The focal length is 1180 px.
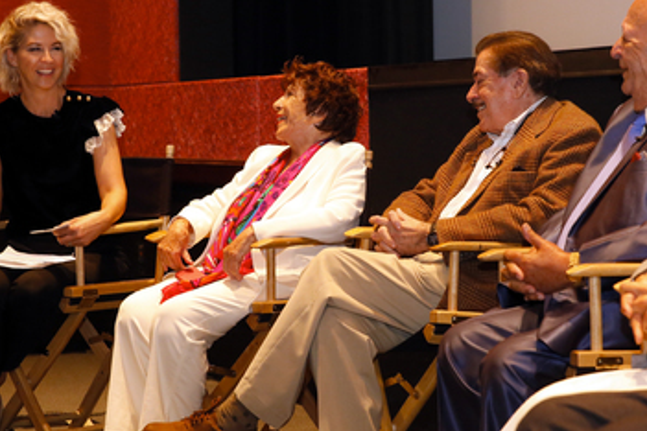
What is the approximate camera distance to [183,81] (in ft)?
20.1

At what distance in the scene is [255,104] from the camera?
5.35 m

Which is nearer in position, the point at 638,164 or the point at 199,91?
the point at 638,164

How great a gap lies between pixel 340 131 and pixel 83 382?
2.23 meters

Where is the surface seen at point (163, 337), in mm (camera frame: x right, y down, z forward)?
(-491, 376, 3639)

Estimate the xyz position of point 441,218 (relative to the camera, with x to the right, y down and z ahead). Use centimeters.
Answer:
(34, 1, 343)

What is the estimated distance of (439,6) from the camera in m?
6.08

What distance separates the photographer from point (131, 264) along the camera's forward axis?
4.68m

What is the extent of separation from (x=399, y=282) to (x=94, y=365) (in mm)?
3147

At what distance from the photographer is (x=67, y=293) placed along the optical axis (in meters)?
4.10

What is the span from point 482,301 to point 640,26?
2.75 feet

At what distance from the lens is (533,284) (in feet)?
9.22

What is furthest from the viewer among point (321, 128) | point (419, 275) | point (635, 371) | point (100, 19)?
point (100, 19)

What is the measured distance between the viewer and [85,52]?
270 inches

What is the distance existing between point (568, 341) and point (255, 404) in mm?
972

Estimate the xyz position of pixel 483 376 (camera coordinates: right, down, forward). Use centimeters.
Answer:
(37, 37, 273)

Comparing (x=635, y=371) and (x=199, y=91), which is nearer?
(x=635, y=371)

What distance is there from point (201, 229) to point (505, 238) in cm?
140

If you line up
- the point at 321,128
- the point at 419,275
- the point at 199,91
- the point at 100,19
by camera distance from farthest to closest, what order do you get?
the point at 100,19 → the point at 199,91 → the point at 321,128 → the point at 419,275

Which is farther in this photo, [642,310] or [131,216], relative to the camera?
[131,216]

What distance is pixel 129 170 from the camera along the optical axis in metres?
4.60

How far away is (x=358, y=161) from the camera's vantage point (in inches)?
153

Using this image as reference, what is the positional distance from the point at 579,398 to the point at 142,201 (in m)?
2.84
